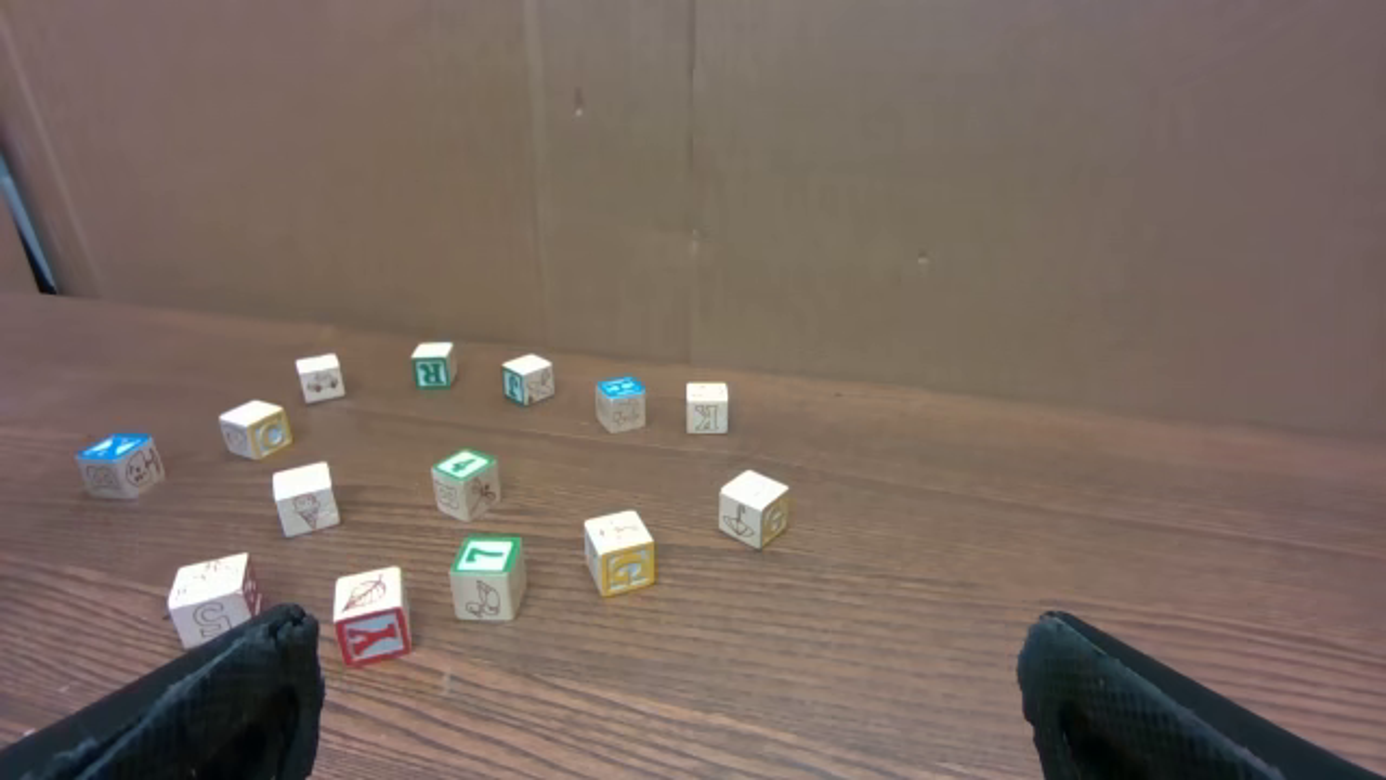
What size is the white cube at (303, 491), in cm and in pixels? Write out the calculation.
Physical size ≈ 3.8 cm
Edges: (298, 469), (312, 530)
Size in pixels = √((312 − 298)² + (530 − 469)²) = 63 px
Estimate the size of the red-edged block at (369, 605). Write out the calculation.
Physical size ≈ 4.1 cm
Edges: (363, 572), (379, 660)
Size in pixels = √((379 − 363)² + (660 − 572)²) = 89 px
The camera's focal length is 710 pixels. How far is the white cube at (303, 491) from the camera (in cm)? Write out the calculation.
Depth = focal length × physical size ÷ size in pixels = 710 × 3.8 ÷ 63 = 42.8 cm
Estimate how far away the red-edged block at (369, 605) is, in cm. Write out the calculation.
Depth = focal length × physical size ÷ size in pixels = 710 × 4.1 ÷ 89 = 32.7 cm
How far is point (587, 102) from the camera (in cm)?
57.9
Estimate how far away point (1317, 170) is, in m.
0.46
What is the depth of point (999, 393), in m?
0.59
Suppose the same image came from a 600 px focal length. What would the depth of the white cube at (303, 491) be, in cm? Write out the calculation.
Depth = focal length × physical size ÷ size in pixels = 600 × 3.8 ÷ 63 = 36.2 cm
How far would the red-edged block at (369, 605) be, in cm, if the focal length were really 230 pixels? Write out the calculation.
Depth = focal length × physical size ÷ size in pixels = 230 × 4.1 ÷ 89 = 10.6 cm
